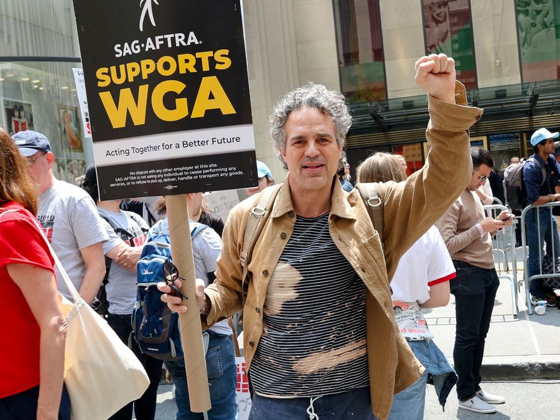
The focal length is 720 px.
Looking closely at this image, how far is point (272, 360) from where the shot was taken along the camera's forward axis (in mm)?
2811

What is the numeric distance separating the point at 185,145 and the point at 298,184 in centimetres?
47

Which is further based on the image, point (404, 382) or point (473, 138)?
point (473, 138)

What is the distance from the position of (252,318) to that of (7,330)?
923 millimetres

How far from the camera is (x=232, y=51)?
2.74m

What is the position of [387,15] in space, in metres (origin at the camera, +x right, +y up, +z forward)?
(3.37, 6.11, 22.65)

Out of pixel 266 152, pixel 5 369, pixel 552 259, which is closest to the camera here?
pixel 5 369

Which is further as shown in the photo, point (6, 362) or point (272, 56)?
point (272, 56)

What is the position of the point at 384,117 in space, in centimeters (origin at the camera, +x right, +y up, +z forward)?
(321, 282, 2204)

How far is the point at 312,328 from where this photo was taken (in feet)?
8.99

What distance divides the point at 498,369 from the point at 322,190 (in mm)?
4873

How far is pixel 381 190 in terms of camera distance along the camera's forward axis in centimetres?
291

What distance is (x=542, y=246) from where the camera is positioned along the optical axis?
948 cm

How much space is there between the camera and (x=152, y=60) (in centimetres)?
276

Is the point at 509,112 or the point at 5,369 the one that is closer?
the point at 5,369

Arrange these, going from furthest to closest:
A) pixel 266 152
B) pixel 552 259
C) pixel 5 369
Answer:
pixel 266 152
pixel 552 259
pixel 5 369

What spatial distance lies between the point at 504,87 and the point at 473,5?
3.13m

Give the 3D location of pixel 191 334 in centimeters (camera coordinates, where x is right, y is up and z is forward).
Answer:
(-34, -48, 274)

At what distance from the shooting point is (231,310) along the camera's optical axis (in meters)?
3.03

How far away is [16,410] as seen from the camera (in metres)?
2.65

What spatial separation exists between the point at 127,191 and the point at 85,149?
34.6 feet

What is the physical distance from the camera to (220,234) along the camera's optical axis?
5606mm

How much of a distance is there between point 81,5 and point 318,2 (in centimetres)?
2065
